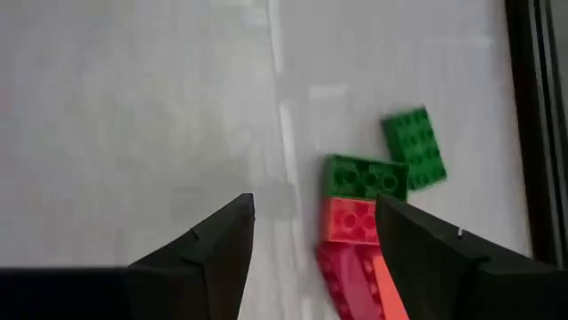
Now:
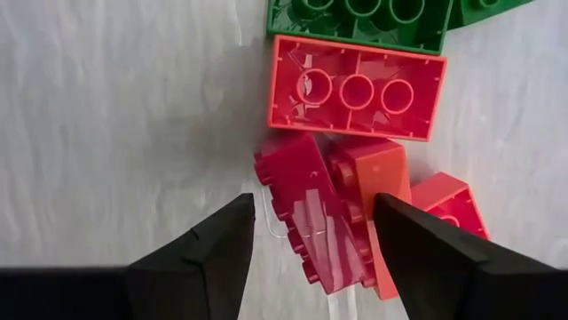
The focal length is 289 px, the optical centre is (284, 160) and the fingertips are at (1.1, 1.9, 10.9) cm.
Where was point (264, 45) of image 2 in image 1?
[318, 198]
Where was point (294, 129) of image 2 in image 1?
[341, 241]
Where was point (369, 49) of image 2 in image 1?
[372, 202]
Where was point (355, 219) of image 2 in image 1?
[374, 292]
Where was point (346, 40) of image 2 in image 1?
[362, 198]
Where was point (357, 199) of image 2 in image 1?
[374, 282]
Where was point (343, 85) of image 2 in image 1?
[363, 219]
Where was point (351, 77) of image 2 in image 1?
[365, 215]
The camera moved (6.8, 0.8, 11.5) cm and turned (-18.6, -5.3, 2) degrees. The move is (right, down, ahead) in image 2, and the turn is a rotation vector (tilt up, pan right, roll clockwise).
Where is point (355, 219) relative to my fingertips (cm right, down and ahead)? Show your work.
Same point in image 1: (374, 292)
Lens distortion: too large to triangulate
Depth ~ 10.3 cm
Right of the camera = (x - centre x) * depth / focal length = (355 - 284) * 10.3 / 289 = 2.5 cm
Down from the camera = (y - centre y) * depth / focal length = (219 - 160) * 10.3 / 289 = 2.1 cm
Offset = (right, down, depth) - fingertips = (2.5, 2.1, 10.3) - (1.1, 1.9, 10.9) = (1.4, 0.2, -0.6) cm
Between the fingers? yes
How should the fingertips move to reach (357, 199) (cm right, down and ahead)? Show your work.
Same point in image 1: (374, 282)
Lens distortion: too large to triangulate
Depth ~ 10.3 cm
Right of the camera = (x - centre x) * depth / focal length = (357 - 284) * 10.3 / 289 = 2.6 cm
Down from the camera = (y - centre y) * depth / focal length = (199 - 160) * 10.3 / 289 = 1.4 cm
Offset = (right, down, depth) - fingertips = (2.6, 1.4, 10.3) - (1.1, 1.9, 10.9) = (1.5, -0.5, -0.6) cm
Between the fingers? yes
